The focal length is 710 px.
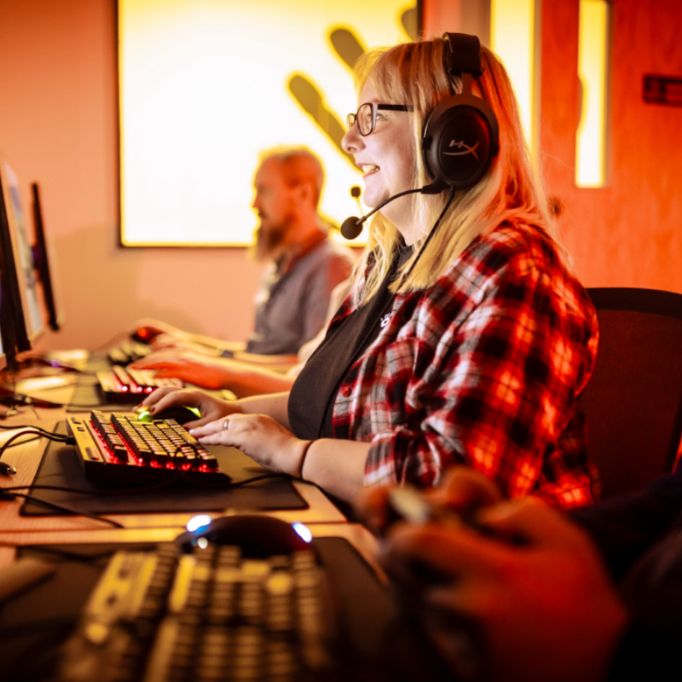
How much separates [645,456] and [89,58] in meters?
2.83

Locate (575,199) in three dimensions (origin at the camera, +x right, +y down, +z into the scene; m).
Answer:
(0.97, -0.58, 2.92)

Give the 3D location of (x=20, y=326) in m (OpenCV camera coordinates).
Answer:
(-0.71, -0.03, 1.58)

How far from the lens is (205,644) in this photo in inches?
17.2

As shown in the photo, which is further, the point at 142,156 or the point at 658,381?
the point at 142,156

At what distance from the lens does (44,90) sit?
9.77 ft

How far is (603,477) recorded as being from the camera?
1090 mm

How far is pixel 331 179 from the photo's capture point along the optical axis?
10.7 feet

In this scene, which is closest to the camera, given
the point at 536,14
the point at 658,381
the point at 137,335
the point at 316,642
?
the point at 316,642

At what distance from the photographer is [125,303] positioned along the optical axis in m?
3.16

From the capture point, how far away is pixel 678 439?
1.02 meters

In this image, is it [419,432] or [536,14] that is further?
[536,14]

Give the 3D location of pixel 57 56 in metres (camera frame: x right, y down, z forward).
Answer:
(-1.19, -1.19, 2.98)

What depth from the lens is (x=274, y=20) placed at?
3.13m

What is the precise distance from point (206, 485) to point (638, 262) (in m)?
2.65

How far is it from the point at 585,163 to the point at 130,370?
2158mm

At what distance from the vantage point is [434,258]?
1074 millimetres

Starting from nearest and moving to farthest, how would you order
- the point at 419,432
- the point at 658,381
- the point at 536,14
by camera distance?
the point at 419,432
the point at 658,381
the point at 536,14

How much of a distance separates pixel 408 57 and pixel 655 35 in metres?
2.32

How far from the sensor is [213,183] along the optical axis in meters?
3.15

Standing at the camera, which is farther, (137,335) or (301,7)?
(301,7)

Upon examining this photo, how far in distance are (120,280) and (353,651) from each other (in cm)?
288

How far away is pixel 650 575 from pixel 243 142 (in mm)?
2895
